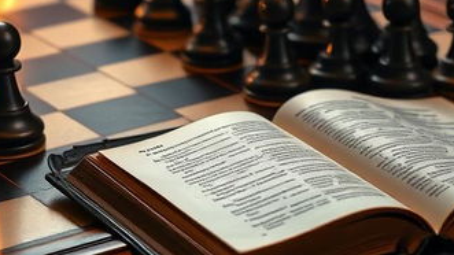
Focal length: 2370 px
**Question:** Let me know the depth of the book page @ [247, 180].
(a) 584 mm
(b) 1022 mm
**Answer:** (b)

